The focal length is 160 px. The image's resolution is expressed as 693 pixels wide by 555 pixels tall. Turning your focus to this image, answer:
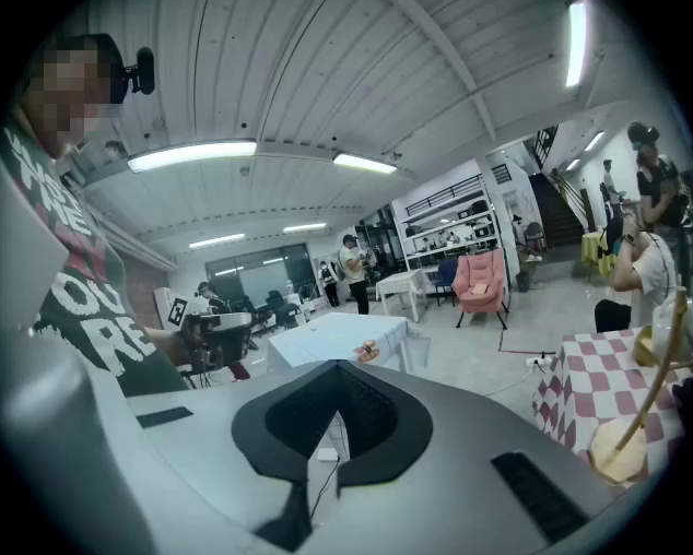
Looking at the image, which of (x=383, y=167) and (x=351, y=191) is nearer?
(x=383, y=167)

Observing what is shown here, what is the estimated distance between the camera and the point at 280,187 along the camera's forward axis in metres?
2.697

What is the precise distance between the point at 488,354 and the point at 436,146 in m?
3.498

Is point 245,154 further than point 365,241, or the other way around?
point 365,241

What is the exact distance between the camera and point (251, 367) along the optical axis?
2.488 meters

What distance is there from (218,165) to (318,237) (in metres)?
4.413

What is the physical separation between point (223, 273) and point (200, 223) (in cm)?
228.5

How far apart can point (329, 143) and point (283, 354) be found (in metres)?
2.595

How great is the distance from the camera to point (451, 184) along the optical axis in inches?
268.01

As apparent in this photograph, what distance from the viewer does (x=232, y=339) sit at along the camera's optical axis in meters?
0.262

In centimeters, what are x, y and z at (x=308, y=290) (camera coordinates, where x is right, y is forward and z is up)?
(-137.4, 589.2, -46.0)

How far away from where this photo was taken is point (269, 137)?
4.961 ft

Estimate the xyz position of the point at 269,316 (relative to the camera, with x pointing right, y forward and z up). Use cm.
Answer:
(-225.0, 448.1, -113.9)

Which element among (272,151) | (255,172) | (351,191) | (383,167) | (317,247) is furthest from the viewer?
(317,247)

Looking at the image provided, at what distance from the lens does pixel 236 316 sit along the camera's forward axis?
258 mm

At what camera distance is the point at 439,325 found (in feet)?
7.175

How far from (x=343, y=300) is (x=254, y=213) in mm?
4004

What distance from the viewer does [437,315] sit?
2.533 meters

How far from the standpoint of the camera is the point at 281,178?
2.443m

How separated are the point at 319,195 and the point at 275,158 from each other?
1.632 m

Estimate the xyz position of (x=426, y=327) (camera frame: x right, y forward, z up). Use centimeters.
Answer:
(119.7, 226.6, -74.0)

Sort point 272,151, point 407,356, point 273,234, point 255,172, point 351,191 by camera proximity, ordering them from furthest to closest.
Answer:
point 273,234
point 351,191
point 255,172
point 272,151
point 407,356

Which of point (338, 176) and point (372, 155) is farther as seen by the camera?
point (338, 176)
